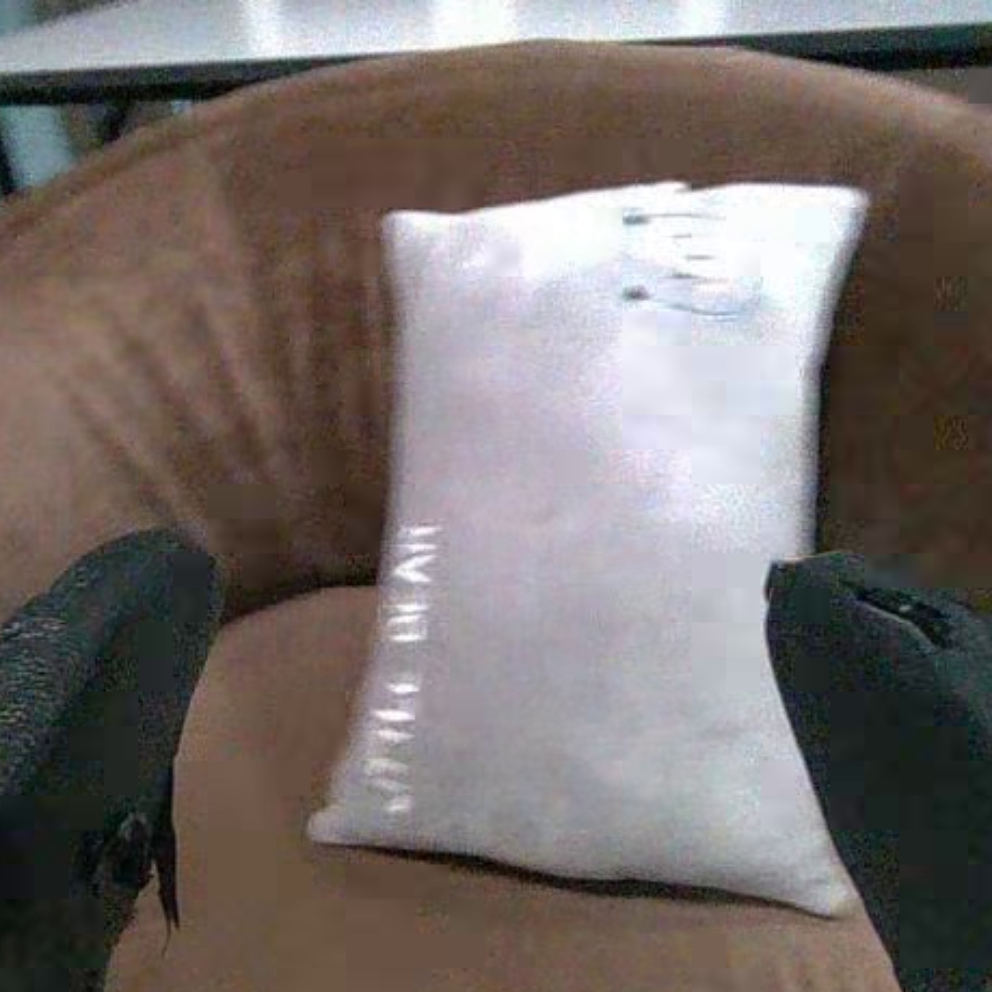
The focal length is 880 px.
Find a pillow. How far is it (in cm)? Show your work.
Pixel: (608, 521)
Endpoints: (577, 879), (668, 187)
Size in the image = √((668 - 577)² + (879 - 187)²) = 698 px
Physical size ≈ 38.0 cm
Depth = focal length × physical size / size in the image = 880 × 38.0 / 698 = 47.9 cm
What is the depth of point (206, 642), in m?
0.098
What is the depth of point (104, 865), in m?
0.071
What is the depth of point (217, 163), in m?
0.608
